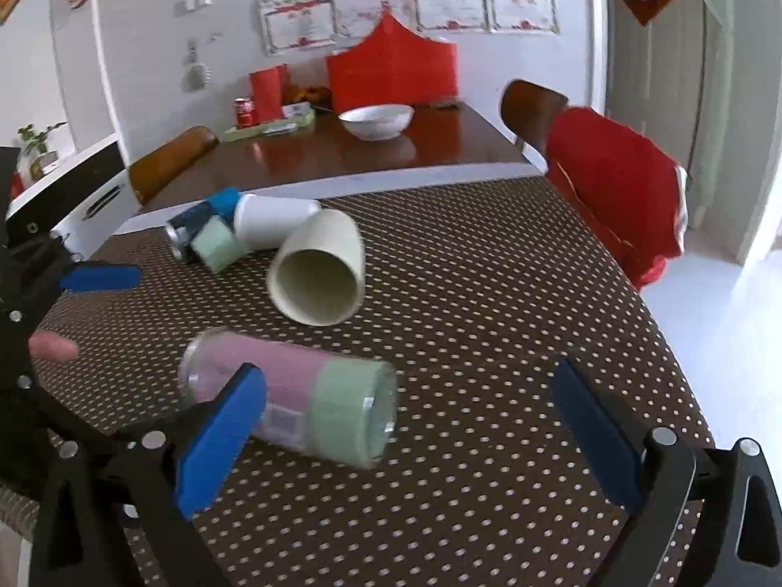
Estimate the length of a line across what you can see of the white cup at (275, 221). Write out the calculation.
Real span ≈ 6.0 cm
Edges: (272, 248), (278, 197)
Apparent span = sqrt((278 - 272)^2 + (248 - 197)^2) = 51 px
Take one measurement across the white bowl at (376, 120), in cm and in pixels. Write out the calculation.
Real span ≈ 15.8 cm
Edges: (344, 127), (412, 119)
Apparent span = sqrt((412 - 344)^2 + (127 - 119)^2) = 68 px
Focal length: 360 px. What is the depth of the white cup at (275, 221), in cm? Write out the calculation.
Depth = focal length * real span / apparent span = 360 * 6.0 / 51 = 42.4 cm
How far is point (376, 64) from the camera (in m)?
1.002
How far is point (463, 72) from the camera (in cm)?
120.9
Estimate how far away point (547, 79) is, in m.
1.223
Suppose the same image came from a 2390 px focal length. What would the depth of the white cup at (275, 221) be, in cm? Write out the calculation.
Depth = focal length * real span / apparent span = 2390 * 6.0 / 51 = 281.2 cm
